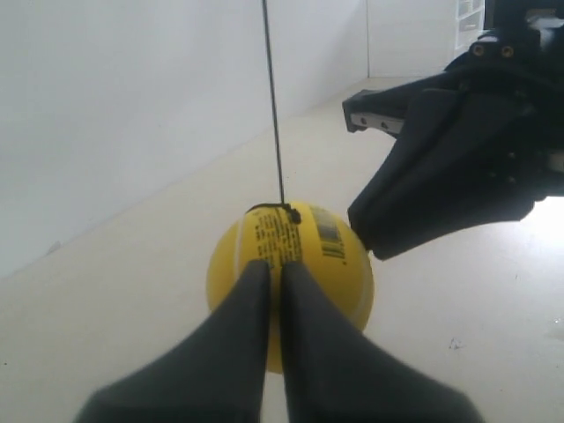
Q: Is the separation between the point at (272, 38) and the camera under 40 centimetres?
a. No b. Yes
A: a
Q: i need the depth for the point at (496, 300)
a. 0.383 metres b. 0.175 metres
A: a
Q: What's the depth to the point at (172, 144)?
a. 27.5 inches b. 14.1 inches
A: a
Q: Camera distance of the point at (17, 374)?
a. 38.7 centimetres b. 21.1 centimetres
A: a
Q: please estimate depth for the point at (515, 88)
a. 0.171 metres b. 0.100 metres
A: a
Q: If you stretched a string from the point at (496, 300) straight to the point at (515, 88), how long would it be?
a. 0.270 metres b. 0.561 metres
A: a
